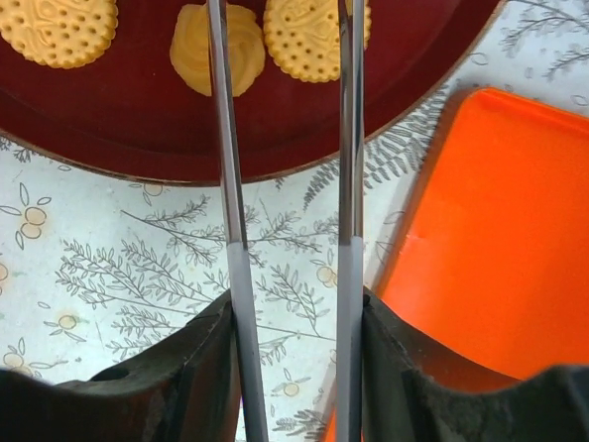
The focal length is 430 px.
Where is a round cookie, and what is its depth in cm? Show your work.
Pixel: (59, 32)
Edges: (1, 34), (114, 34)
Size in the image = 114 − 1 = 113 px
Physical size ≈ 4.4 cm
Distance from the camera = focal length × physical size ÷ size in the image = 430 × 4.4 ÷ 113 = 16.7 cm
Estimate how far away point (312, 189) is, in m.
0.23
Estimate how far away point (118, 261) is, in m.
0.22
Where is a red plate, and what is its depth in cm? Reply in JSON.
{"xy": [112, 114], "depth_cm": 19.5}
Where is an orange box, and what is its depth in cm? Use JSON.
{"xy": [555, 247], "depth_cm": 26.2}
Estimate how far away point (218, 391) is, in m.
0.09
